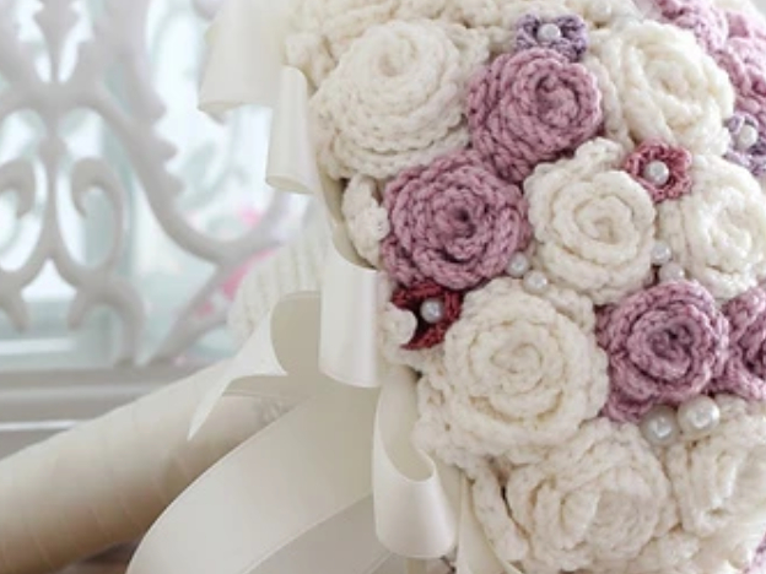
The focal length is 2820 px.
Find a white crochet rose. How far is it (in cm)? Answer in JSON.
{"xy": [516, 372], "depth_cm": 73.4}
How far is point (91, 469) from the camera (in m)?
0.833
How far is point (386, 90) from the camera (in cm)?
74.8
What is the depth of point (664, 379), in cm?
73.3
